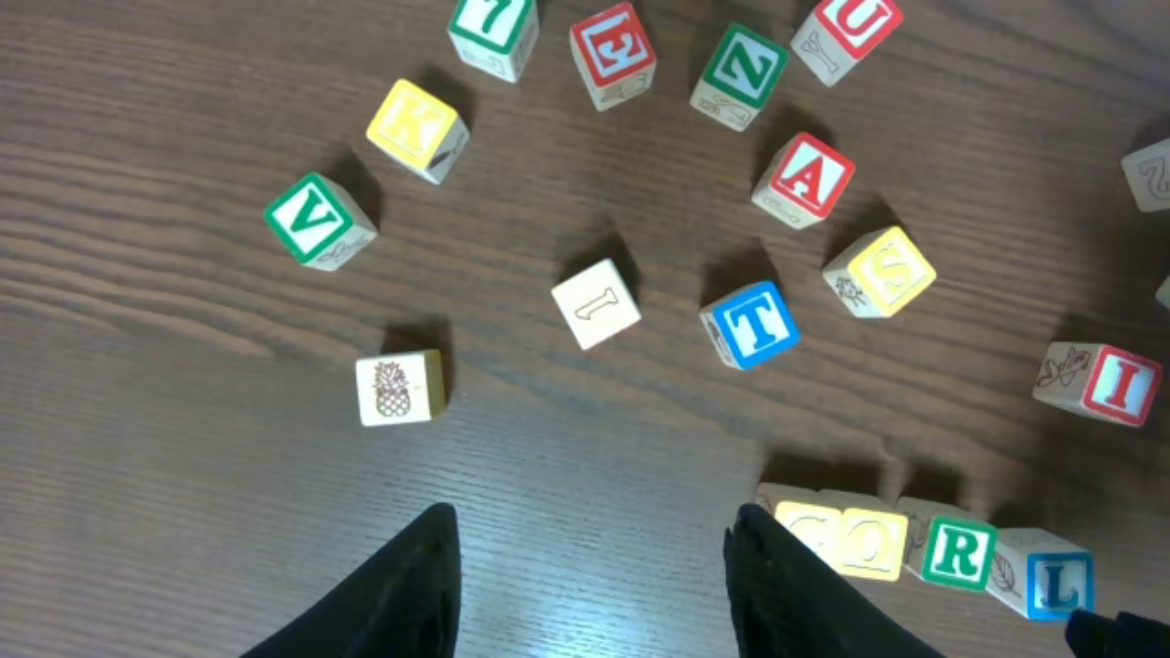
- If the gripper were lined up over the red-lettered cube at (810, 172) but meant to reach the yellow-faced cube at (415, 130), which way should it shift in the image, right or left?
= left
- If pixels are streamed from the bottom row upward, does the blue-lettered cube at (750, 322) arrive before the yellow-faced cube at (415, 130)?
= yes
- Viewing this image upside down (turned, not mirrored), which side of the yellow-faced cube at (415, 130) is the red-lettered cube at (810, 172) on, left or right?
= left
